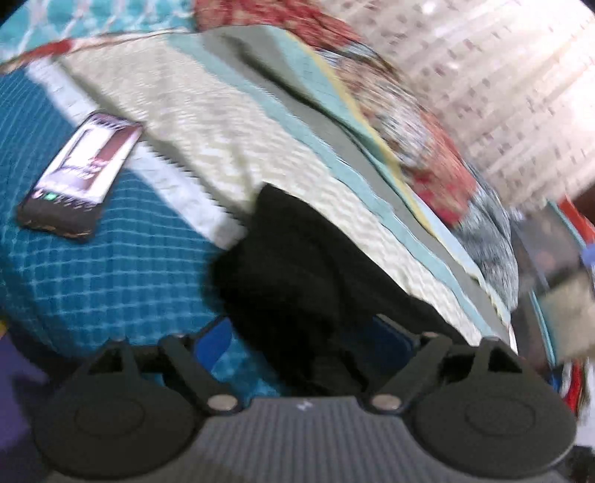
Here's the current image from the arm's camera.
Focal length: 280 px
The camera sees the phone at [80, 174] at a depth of 6.6 in.
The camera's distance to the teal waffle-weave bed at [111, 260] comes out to 6.4 in.
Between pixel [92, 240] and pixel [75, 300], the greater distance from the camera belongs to pixel [92, 240].
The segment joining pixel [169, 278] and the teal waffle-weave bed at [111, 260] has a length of 1.8 in.
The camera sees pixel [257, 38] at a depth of 21.8 in.
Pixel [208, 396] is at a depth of 2.4 in.
